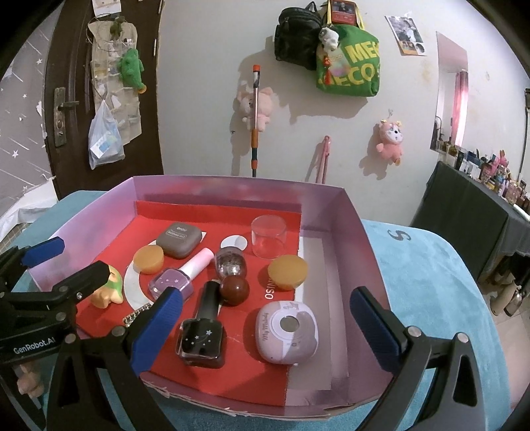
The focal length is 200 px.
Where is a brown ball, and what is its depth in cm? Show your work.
Position in the image: (234, 289)
Endpoints: (225, 277), (243, 301)
Size in the image = √((243 - 225)² + (301 - 277)²) = 30 px
Actual size ≈ 2.6 cm
Depth = focal length × actual size / size in the image = 200 × 2.6 / 30 = 17.3 cm
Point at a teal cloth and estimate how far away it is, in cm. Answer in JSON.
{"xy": [433, 292], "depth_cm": 17.5}
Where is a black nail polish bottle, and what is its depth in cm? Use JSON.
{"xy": [201, 344], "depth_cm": 11.9}
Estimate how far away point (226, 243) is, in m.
0.242
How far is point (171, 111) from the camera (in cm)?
103.3
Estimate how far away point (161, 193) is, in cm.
27.1
